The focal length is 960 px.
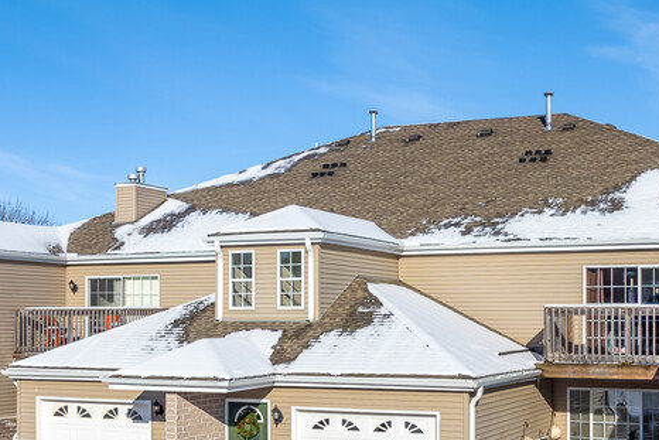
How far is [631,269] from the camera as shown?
20.7 meters

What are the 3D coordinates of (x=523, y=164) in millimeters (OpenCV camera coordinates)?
(5264, -1461, 26131)

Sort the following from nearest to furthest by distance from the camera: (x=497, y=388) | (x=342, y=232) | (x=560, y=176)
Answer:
1. (x=497, y=388)
2. (x=342, y=232)
3. (x=560, y=176)

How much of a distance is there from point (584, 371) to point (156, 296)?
1177 centimetres

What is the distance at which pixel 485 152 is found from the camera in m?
27.8

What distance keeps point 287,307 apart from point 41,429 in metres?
5.84

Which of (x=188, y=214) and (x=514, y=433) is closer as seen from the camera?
(x=514, y=433)

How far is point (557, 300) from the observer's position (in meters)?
21.2

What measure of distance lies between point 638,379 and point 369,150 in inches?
516

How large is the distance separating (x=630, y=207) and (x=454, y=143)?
776cm

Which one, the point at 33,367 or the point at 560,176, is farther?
the point at 560,176

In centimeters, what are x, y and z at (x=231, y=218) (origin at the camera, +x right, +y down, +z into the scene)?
(-271, -1, 2675)

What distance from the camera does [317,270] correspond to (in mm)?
20281

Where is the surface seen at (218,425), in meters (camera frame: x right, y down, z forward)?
(-2.14, 3.96, 18.28)

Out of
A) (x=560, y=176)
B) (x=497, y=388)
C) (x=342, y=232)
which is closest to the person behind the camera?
(x=497, y=388)

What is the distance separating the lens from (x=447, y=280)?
73.9 ft

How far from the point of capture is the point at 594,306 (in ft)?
62.9

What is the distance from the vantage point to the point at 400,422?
1689 cm

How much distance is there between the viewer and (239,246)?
69.1ft

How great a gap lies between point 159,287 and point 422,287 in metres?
7.25

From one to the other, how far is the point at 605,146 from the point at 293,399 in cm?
1267

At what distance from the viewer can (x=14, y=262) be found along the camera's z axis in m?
25.6

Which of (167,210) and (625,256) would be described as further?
(167,210)
